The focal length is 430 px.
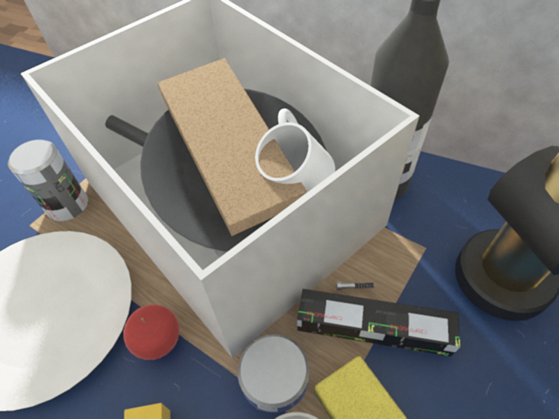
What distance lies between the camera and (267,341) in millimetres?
523

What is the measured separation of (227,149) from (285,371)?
10.69 inches

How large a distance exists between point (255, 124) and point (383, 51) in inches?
6.98

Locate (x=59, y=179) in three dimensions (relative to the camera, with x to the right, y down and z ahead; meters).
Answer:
(-0.320, -0.043, 0.622)

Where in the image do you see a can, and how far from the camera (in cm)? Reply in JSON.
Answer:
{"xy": [48, 179], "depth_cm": 60.8}

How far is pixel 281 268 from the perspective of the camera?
0.48 meters

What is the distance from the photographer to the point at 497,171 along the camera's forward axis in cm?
71.4

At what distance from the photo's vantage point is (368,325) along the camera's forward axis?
1.727 ft

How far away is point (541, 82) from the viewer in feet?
2.55

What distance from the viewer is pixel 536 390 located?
513 millimetres

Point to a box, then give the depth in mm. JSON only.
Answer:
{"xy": [230, 145], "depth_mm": 523}

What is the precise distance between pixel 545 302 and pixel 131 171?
25.55 inches

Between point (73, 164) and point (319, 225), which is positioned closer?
point (319, 225)

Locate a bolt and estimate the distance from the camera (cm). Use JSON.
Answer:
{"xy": [353, 285], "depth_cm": 59.0}

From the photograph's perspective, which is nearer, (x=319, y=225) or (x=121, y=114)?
(x=319, y=225)

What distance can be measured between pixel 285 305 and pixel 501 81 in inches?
23.68

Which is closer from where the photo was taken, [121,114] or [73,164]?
[121,114]

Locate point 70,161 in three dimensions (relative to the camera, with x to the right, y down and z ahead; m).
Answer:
(-0.372, -0.085, 0.762)

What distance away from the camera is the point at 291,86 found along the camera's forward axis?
62.9 centimetres

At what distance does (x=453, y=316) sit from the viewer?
0.53m
